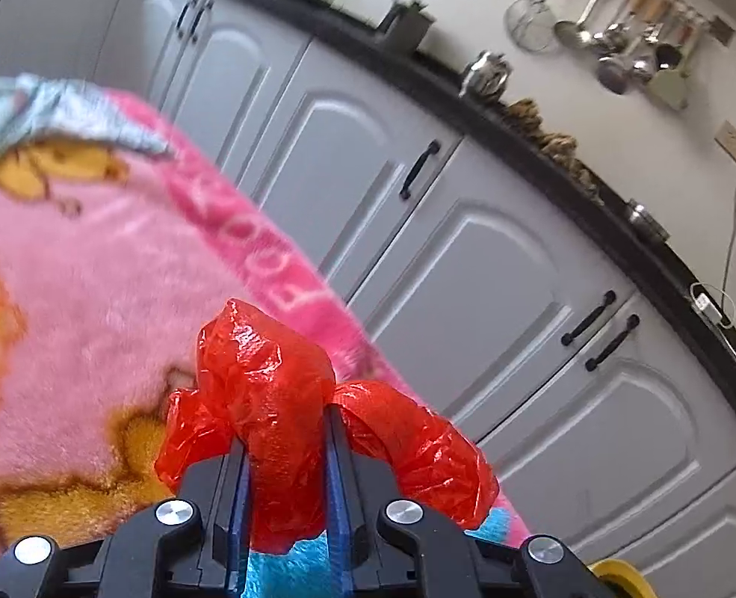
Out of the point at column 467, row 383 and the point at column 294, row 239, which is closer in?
point at column 467, row 383
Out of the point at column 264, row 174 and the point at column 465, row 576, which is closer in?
point at column 465, row 576
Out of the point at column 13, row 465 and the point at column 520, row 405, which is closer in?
point at column 13, row 465
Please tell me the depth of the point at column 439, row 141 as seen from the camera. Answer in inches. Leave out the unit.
31.1
